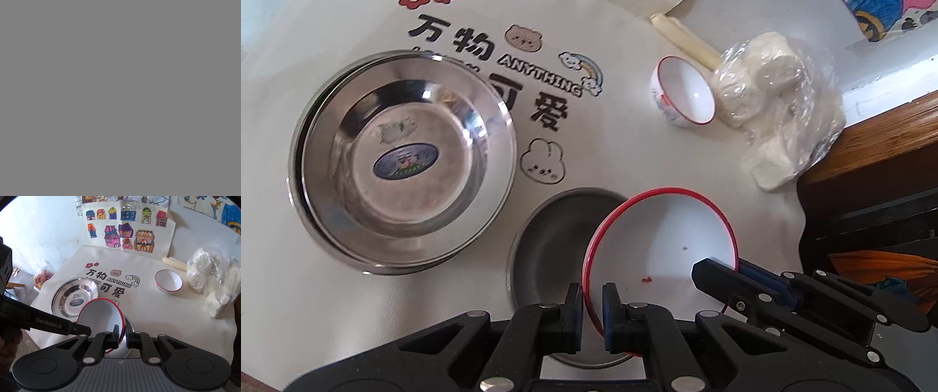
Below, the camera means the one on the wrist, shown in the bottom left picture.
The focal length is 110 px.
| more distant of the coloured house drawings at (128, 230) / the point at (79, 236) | the point at (79, 236) |
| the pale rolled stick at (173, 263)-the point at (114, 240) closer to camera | the pale rolled stick at (173, 263) |
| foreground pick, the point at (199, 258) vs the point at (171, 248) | the point at (199, 258) |
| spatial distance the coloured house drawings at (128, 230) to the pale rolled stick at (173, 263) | 21.4 centimeters |
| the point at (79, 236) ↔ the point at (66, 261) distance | 15.3 centimeters |
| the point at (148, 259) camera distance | 42.4 centimeters |
